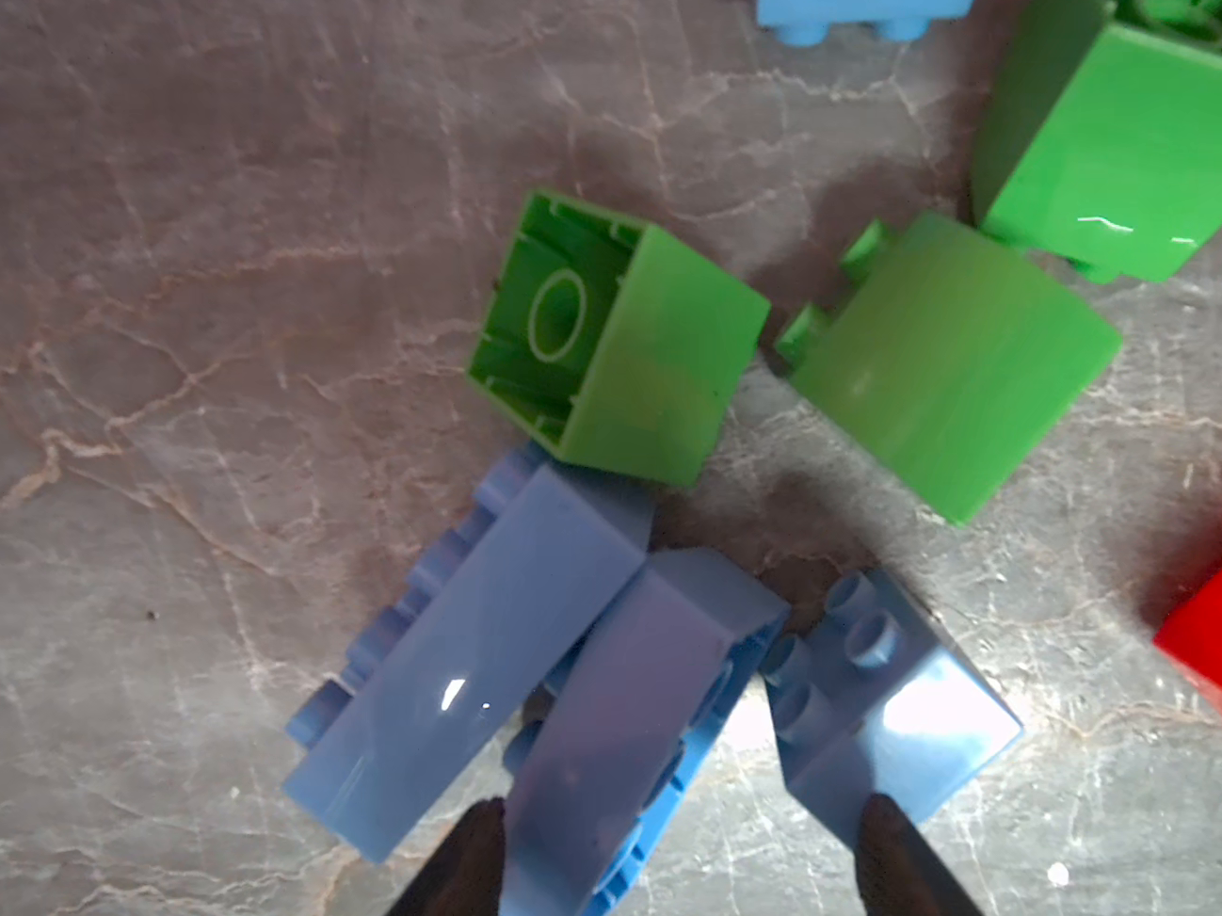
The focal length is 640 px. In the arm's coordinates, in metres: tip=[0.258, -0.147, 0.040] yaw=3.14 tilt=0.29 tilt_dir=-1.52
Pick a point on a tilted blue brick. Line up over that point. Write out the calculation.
Tilted blue brick: at (633, 725)
Going straight down, the gripper lands at: (675, 773)
Gap right in the picture ≈ -0.006 m
Gap up in the picture ≈ 0.016 m
Picture right, in the arm's axes = (cos(yaw), sin(yaw)) = (cos(3.14), sin(3.14)) = (-1.000, 0.002)
Picture up, in the arm's axes = (-sin(yaw), cos(yaw)) = (-0.002, -1.000)
Move = gap right × picture right + gap up × picture up = -0.006 × (-1.000, 0.002) + 0.016 × (-0.002, -1.000) = (0.006, -0.016) m
Target = tip + move = (0.258, -0.147) + (0.006, -0.016) = (0.264, -0.163) m
Distance to move = √(0.006² + (-0.016)²) = 0.017 m
Lined up before moving (within 0.02 m)? 0.017 < 0.02, so yes
